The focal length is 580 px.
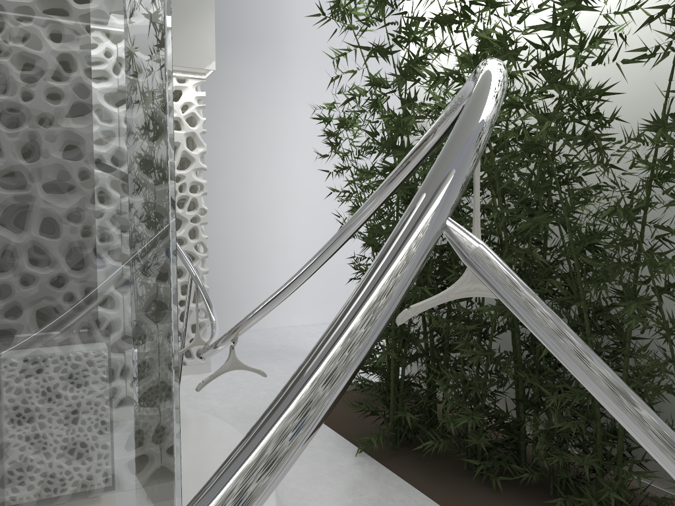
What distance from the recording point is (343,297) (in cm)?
953

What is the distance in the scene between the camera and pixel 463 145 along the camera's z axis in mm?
870

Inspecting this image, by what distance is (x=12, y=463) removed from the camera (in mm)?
1342

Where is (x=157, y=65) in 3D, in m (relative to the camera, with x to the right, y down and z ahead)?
(-0.45, -0.47, 1.45)

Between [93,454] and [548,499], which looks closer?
[93,454]

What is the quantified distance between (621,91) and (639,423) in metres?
3.47

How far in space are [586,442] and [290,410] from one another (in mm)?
3185

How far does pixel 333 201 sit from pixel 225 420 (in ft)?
17.1

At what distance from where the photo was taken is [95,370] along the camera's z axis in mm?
1416

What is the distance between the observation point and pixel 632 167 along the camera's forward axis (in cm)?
278

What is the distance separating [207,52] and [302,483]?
416 centimetres

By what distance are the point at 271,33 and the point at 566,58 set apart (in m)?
5.80

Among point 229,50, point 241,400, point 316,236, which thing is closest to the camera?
point 241,400

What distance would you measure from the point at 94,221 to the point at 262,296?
24.8ft

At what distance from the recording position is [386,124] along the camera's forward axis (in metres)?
4.51

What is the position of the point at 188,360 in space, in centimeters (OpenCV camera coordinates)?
(-158, 114, 619)

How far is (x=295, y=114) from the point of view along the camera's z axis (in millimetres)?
9041

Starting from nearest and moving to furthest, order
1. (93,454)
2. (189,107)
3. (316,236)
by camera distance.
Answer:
(93,454) → (189,107) → (316,236)

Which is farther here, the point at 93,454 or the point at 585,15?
the point at 585,15

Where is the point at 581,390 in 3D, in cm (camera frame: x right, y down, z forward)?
(135, 76, 324)

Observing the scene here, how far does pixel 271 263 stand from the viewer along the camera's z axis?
896 cm

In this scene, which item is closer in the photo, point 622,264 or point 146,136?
point 146,136

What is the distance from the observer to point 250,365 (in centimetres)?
659
